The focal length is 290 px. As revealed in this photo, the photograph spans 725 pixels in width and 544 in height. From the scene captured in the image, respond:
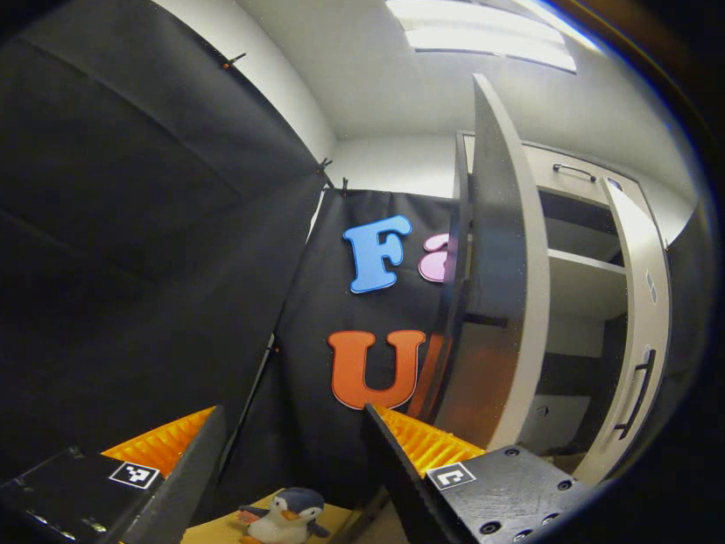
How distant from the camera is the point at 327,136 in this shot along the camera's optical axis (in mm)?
2332

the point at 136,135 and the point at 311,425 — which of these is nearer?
the point at 136,135

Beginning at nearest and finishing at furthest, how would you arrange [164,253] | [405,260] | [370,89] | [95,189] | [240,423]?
1. [95,189]
2. [164,253]
3. [240,423]
4. [405,260]
5. [370,89]

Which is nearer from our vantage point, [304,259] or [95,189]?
[95,189]

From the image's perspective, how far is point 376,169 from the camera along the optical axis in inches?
88.49

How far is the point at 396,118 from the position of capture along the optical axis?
2.178 m

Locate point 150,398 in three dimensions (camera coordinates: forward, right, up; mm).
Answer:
(482, -510, -364)

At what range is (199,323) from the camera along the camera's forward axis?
2.111ft

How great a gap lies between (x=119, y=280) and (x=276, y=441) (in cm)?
79.7

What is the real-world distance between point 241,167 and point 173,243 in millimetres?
354

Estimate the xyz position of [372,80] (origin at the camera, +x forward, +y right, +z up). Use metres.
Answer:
(1.742, 0.202, 1.713)

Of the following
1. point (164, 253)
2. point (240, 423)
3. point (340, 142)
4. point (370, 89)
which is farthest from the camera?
point (340, 142)

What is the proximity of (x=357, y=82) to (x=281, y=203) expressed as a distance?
168.9 centimetres

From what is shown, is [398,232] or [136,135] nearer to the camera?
[136,135]

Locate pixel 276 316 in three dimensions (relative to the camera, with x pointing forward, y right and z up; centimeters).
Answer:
(99.2, -31.7, -18.9)

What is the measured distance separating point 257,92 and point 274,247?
64.3 centimetres

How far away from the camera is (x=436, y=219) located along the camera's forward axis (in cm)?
116.6

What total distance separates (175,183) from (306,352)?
2.474ft

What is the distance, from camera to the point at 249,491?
2.122 feet

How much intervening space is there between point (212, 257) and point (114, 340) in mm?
366

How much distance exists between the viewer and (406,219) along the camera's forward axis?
1174mm

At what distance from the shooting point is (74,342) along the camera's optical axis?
311 mm

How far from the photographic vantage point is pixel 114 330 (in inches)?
16.04
